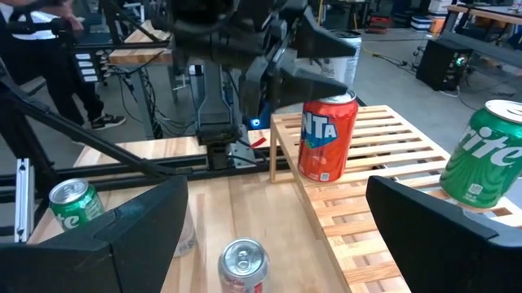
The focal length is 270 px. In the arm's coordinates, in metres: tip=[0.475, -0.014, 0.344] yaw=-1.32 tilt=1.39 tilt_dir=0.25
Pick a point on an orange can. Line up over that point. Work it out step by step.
Orange can: at (326, 137)
Where the gripper would land: below the picture
Offset right in the picture ≈ 0.070 m
Offset up in the picture ≈ 0.199 m
Picture right, in the arm's axes = (cos(yaw), sin(yaw)) = (cos(-1.32), sin(-1.32)) = (0.248, -0.969)
Picture up, in the arm's axes = (-sin(yaw), cos(yaw)) = (0.969, 0.248)
Move = offset right × picture right + offset up × picture up = 0.070 × (0.248, -0.969) + 0.199 × (0.969, 0.248) = (0.210, -0.018) m
Goal = tip + move = (0.475, -0.014) + (0.210, -0.018) = (0.685, -0.032) m
Length of the move = √(0.210² + (-0.018)²) = 0.211 m
Lined up to begin with (within 0.02 m)? 0.211 ≥ 0.02, so no
